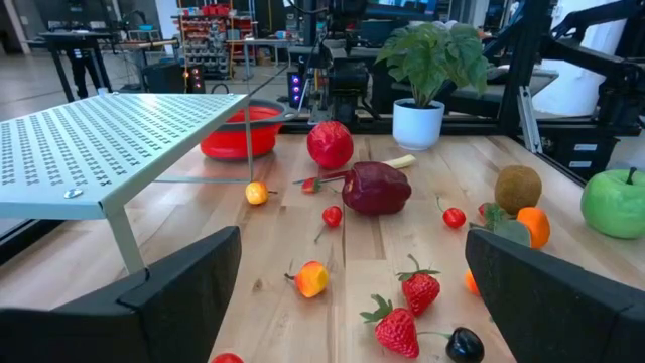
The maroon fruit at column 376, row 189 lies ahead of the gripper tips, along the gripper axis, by 29.4 cm.
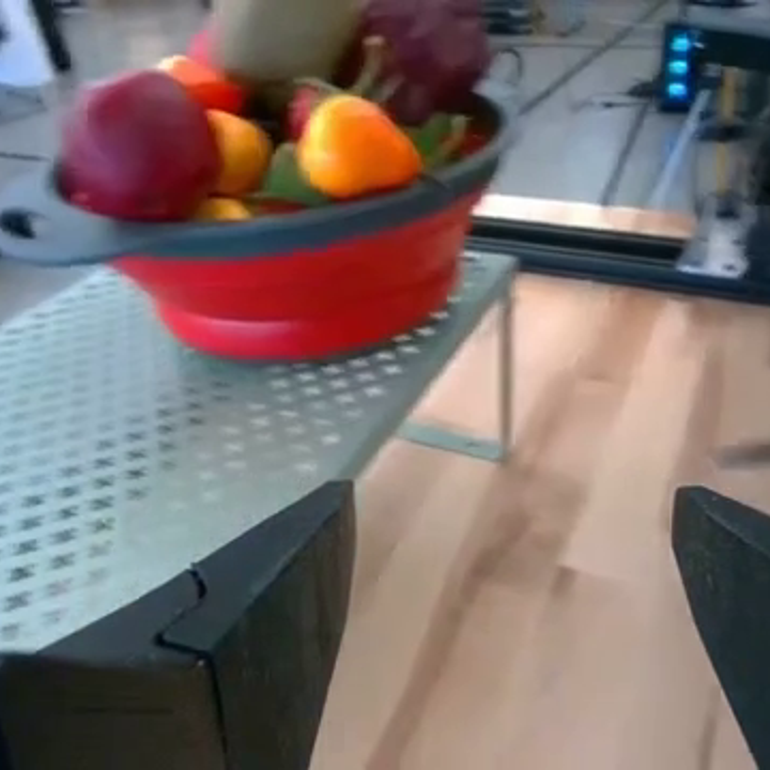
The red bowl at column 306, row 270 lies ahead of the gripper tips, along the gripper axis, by 14.0 cm.
